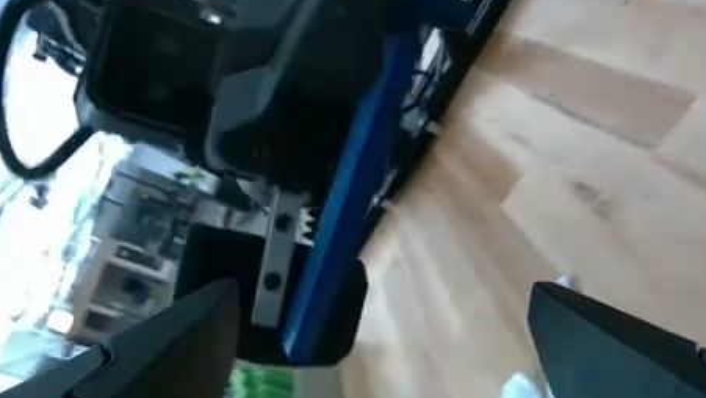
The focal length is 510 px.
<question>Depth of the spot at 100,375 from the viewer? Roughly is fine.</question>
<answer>approx. 0.06 m</answer>
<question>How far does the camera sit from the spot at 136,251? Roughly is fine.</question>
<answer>approx. 4.03 m</answer>
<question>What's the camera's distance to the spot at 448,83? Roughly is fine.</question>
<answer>approx. 0.58 m</answer>
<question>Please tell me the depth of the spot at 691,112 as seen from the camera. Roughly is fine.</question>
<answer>approx. 0.29 m</answer>
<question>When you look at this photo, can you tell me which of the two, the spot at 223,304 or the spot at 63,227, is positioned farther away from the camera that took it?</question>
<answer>the spot at 63,227</answer>
